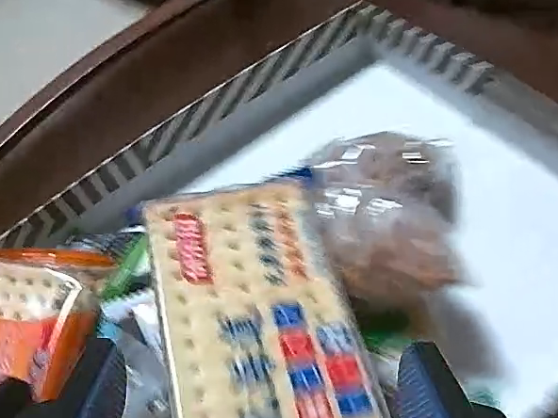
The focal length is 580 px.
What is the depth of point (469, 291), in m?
0.22
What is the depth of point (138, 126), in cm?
37.3
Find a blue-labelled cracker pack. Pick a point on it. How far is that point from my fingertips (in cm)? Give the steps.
Where the fingertips would meet: at (264, 376), depth ≈ 12.9 cm
Blue-labelled cracker pack: at (268, 345), depth ≈ 16.2 cm
Forward = object depth - fingertip depth = 16.2 - 12.9 = 3.3 cm
Right of the fingertips ≈ 0.1 cm
Down from the fingertips ≈ 0.0 cm
Total distance = √(forward² + right² + down²) = √(3.3² + 0.1² + 0.0²) = 3.3 cm
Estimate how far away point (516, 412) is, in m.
0.19
